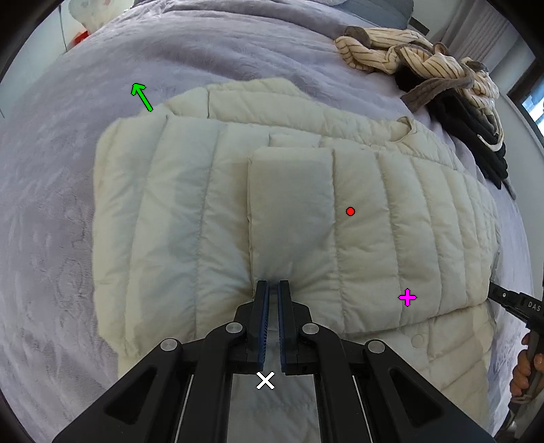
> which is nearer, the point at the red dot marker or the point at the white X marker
The point at the white X marker
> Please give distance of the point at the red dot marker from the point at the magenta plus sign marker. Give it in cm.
7.3 centimeters
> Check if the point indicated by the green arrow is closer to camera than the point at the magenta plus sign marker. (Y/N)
N
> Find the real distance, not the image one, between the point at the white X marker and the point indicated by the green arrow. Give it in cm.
34.7 centimeters
